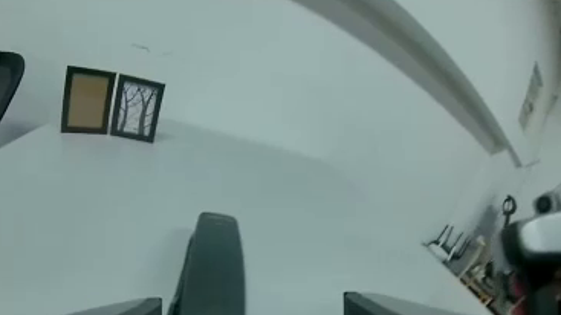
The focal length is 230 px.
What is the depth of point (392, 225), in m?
0.586
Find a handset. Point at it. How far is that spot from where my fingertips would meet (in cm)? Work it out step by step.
Where the fingertips would meet: pixel (272, 298), depth ≈ 11.0 cm
Handset: pixel (207, 297), depth ≈ 15.7 cm
Ahead = object depth − fingertip depth = 15.7 − 11.0 = 4.7 cm
Right of the fingertips ≈ -4.4 cm
Down from the fingertips ≈ 2.3 cm
Distance = √(ahead² + right² + down²) = √(4.7² + (-4.4)² + 2.3²) = 6.8 cm
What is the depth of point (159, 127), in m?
0.630
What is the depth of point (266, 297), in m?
0.243
